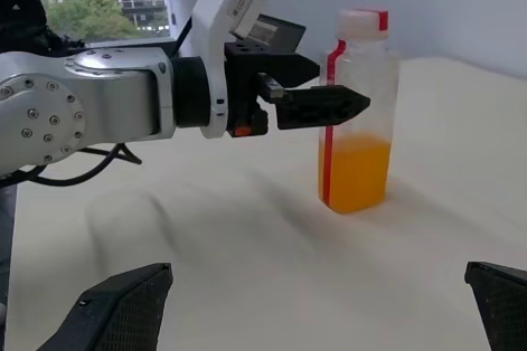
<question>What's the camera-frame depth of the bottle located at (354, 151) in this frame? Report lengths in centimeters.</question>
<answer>35.3 centimeters</answer>
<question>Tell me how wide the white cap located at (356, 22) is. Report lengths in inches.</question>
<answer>0.7 inches</answer>
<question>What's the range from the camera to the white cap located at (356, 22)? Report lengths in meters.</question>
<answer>0.302 meters</answer>
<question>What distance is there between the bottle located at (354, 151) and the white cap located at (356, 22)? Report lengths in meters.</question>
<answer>0.095 meters</answer>
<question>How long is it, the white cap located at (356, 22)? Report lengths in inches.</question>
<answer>1.3 inches</answer>
